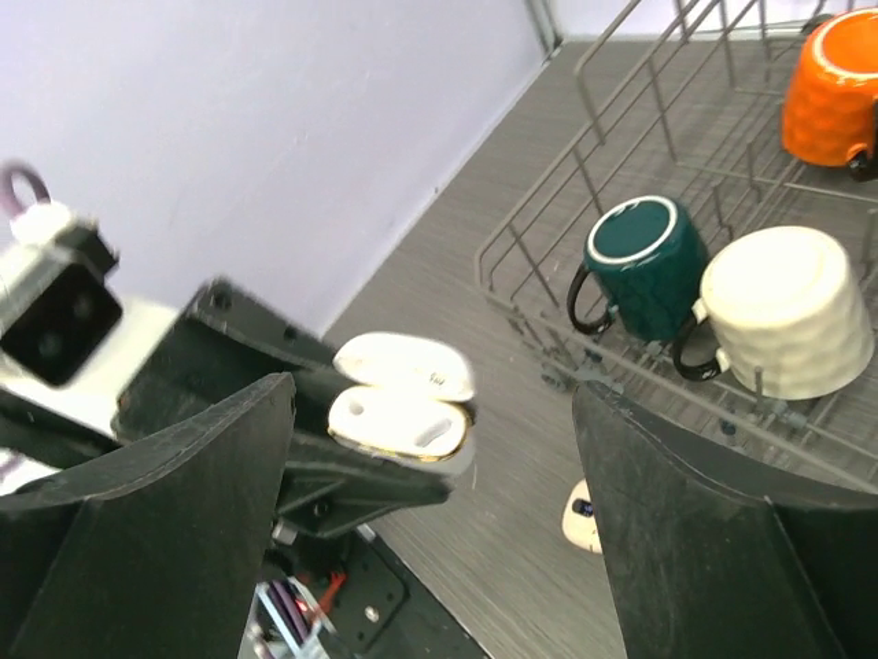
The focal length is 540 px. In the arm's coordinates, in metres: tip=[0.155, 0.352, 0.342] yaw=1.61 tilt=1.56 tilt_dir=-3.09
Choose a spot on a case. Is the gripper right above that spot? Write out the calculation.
Case: at (399, 422)
Where the gripper would land: (659, 614)
Error right in the picture ≈ -0.026 m
Error up in the picture ≈ 0.010 m
Picture right, in the arm's axes = (cos(yaw), sin(yaw)) = (cos(1.61), sin(1.61)) = (-0.039, 0.999)
Picture up, in the arm's axes = (-sin(yaw), cos(yaw)) = (-0.999, -0.039)
Move = error right × picture right + error up × picture up = -0.026 × (-0.039, 0.999) + 0.010 × (-0.999, -0.039) = (-0.009, -0.026) m
Goal = tip + move = (0.155, 0.352) + (-0.009, -0.026) = (0.146, 0.326) m
Length of the move = √((-0.009)² + (-0.026)²) = 0.028 m
Lined up (within 0.02 m)? 0.028 ≥ 0.02, so no
